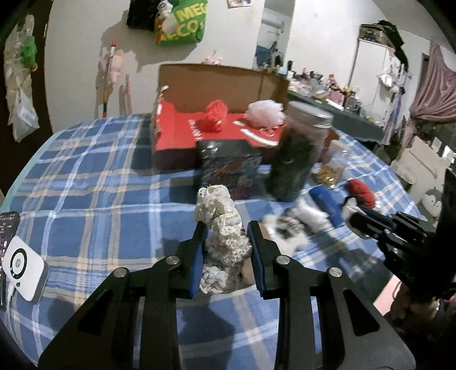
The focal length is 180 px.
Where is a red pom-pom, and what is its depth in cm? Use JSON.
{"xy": [217, 109], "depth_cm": 34.3}
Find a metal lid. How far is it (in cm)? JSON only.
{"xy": [301, 112], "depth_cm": 16.4}
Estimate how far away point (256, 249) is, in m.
0.09
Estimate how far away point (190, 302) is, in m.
0.12
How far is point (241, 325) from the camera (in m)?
0.11
